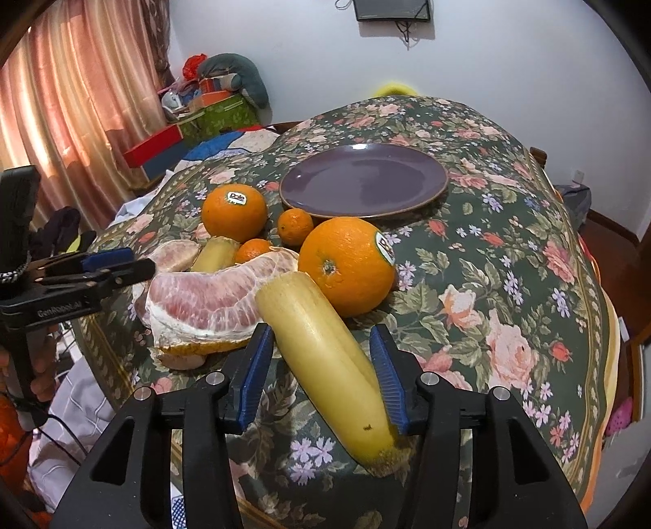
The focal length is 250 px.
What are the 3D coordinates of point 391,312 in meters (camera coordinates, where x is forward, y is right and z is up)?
(0.160, 0.049, -0.028)

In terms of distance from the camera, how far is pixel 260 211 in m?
0.232

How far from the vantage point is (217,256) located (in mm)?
183

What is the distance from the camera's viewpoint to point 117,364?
0.154 m

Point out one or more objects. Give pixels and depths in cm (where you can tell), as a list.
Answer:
- pink curtain [81, 102]
- bare purple plate [362, 179]: 28.3 cm
- floral cloth [509, 285]: 16.0 cm

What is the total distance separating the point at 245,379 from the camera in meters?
0.077

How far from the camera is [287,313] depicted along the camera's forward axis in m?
0.119

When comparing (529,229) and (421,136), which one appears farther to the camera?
(421,136)

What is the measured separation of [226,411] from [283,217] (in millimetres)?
177

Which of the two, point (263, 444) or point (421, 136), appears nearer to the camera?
point (263, 444)

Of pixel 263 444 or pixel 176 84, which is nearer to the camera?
pixel 263 444

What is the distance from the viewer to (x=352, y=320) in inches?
6.27

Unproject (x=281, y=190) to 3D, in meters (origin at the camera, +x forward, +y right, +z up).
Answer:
(0.275, -0.041, 0.090)

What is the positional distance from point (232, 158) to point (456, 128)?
0.490 metres

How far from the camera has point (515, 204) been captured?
8.82 inches

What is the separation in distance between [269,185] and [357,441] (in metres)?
0.292

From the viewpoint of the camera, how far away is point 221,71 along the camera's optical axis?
120.7 cm

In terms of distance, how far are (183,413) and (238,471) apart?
6.9 cm
